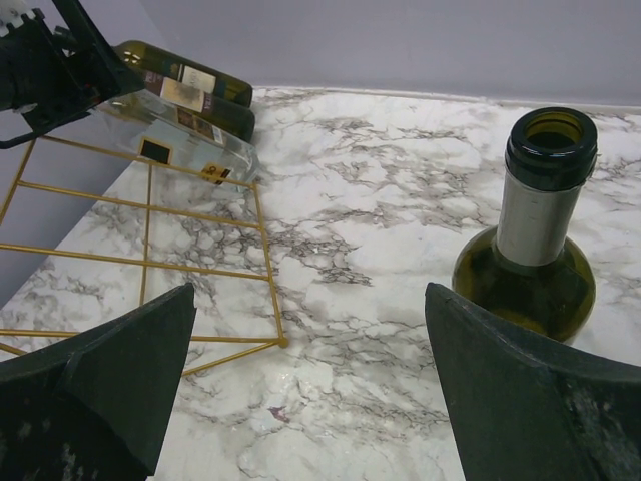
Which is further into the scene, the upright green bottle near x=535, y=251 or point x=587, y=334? Point x=587, y=334
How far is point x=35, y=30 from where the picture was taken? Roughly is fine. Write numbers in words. Thirty-five centimetres
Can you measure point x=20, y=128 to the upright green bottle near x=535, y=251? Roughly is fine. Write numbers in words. Seventy-five centimetres
